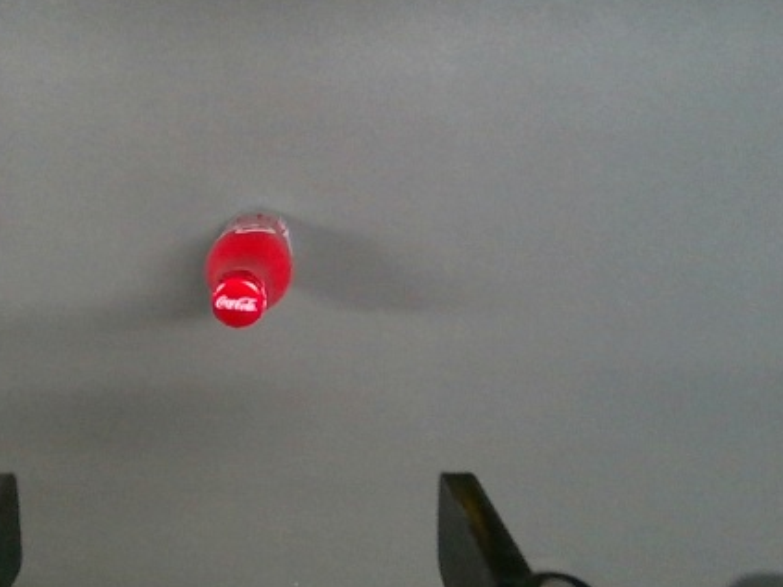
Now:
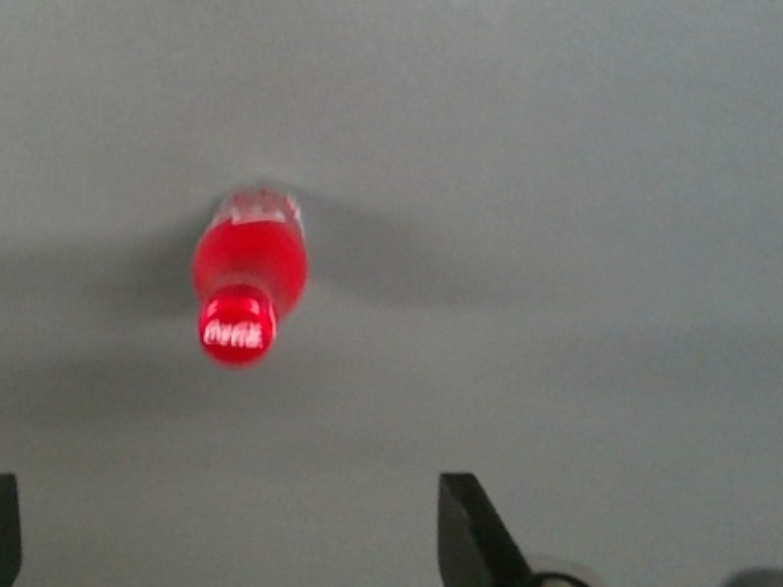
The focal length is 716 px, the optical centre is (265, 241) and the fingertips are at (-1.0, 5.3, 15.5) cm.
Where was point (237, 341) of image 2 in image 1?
[239, 308]
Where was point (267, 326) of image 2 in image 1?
[261, 300]
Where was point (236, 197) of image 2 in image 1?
[238, 219]
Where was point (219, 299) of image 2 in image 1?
[226, 280]
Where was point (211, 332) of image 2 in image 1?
[221, 302]
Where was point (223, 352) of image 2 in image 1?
[228, 315]
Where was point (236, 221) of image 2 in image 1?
[238, 231]
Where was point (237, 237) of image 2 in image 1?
[240, 241]
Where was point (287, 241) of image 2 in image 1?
[277, 247]
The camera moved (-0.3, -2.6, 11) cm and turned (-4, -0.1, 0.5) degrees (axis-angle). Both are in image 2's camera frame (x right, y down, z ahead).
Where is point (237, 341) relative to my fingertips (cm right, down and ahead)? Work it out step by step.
In image 1: (239, 308)
Lens distortion: small
Corrected for the turn = (239, 308) rotated by (4, 0.1, -0.5) degrees = (241, 258)
Parallax in y = 258 - 341 = -83 px
Pixels from centre = 258 - 241 = 17 px
Depth = (focal length * move down - pixels from centre * move ahead) / parallax = (716 * (-2.6) - 17 * 11) / (-83) = (-1861.6 - 187) / (-83) = -2048.6 / (-83) = 24.7 cm
Right of the camera = (x - centre x) * depth / focal length = (237 - 265) * 24.7 / 716 = -1.0 cm
Down from the camera = (y - centre y) * depth / focal length = (341 - 241) * 24.7 / 716 = 3.4 cm
Offset = (right, down, depth) - fingertips = (-1.0, 3.4, 24.7) - (-1.0, 5.3, 15.5) = (0.0, -1.9, 9.2) cm
Is that point where the fingertips would close? no
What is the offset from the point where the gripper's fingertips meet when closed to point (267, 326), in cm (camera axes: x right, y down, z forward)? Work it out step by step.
In image 1: (261, 300)
Lens distortion: small
Corrected for the turn = (261, 300) rotated by (4, 0.1, -0.5) degrees = (263, 250)
Parallax in y = 250 - 326 = -76 px
Pixels from centre = 250 - 241 = 9 px
Depth = (focal length * move down - pixels from centre * move ahead) / parallax = (716 * (-2.6) - 9 * 11) / (-76) = (-1861.6 - 99) / (-76) = -1960.6 / (-76) = 25.8 cm
Right of the camera = (x - centre x) * depth / focal length = (267 - 265) * 25.8 / 716 = 0.1 cm
Down from the camera = (y - centre y) * depth / focal length = (326 - 241) * 25.8 / 716 = 3.1 cm
Offset = (right, down, depth) - fingertips = (0.1, 3.1, 25.8) - (-1.0, 5.3, 15.5) = (1.1, -2.2, 10.3) cm
Is that point where the fingertips would close? no
